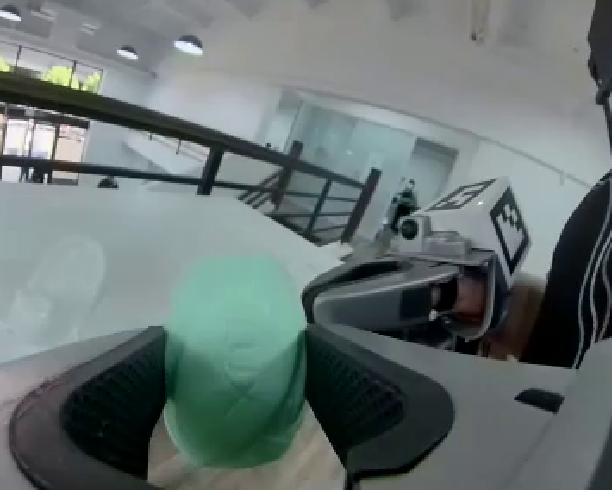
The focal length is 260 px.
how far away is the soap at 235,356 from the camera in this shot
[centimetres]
Depth: 8.9 centimetres.
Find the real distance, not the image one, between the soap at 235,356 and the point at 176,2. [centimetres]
690.0 centimetres
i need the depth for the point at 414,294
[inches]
Depth: 7.5 inches.
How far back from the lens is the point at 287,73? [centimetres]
The depth is 433.3 centimetres.
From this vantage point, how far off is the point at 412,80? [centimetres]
Looks like 353.1 centimetres.
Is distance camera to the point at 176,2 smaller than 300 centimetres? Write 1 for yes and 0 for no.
0
